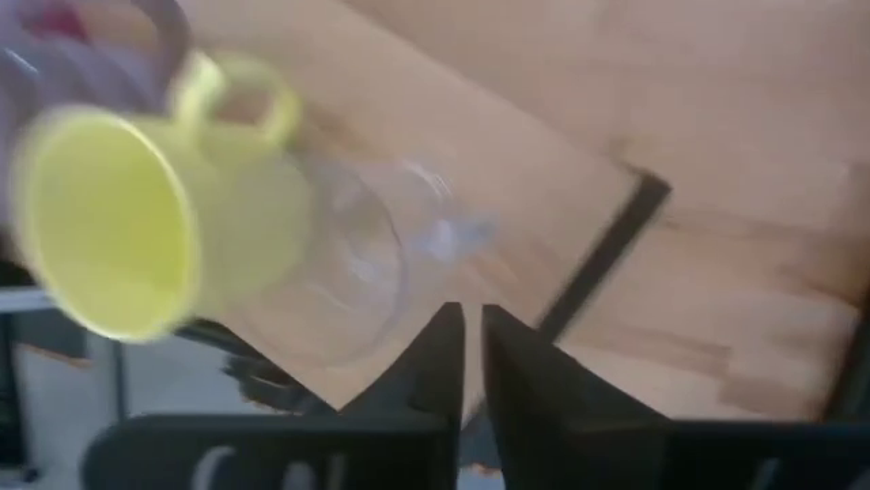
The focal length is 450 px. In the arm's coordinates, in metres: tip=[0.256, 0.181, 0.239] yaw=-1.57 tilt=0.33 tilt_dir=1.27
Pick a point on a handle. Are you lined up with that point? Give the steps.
Handle: at (210, 75)
Spot straight below the gripper: (527, 227)
Offset right in the picture ≈ -0.113 m
Offset up in the picture ≈ 0.064 m
Picture right, in the arm's axes = (cos(yaw), sin(yaw)) = (cos(-1.57), sin(-1.57)) = (0.001, -1.000)
Picture up, in the arm's axes = (-sin(yaw), cos(yaw)) = (1.000, 0.001)
Move = offset right × picture right + offset up × picture up = -0.113 × (0.001, -1.000) + 0.064 × (1.000, 0.001) = (0.064, 0.113) m
New position = tip + move = (0.256, 0.181) + (0.064, 0.113) = (0.320, 0.294) m
Distance to move = √(0.064² + 0.113²) = 0.130 m
Lined up (within 0.02 m)? 0.130 ≥ 0.02, so no
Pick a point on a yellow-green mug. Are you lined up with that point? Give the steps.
Yellow-green mug: at (161, 203)
Spot straight below the gripper: (527, 227)
Offset right in the picture ≈ -0.166 m
Offset up in the picture ≈ 0.010 m
Picture right, in the arm's axes = (cos(yaw), sin(yaw)) = (cos(-1.57), sin(-1.57)) = (0.001, -1.000)
Picture up, in the arm's axes = (-sin(yaw), cos(yaw)) = (1.000, 0.001)
Move = offset right × picture right + offset up × picture up = -0.166 × (0.001, -1.000) + 0.010 × (1.000, 0.001) = (0.010, 0.166) m
New position = tip + move = (0.256, 0.181) + (0.010, 0.166) = (0.266, 0.347) m
Distance to move = √(0.010² + 0.166²) = 0.166 m
Lined up (within 0.02 m)? 0.166 ≥ 0.02, so no
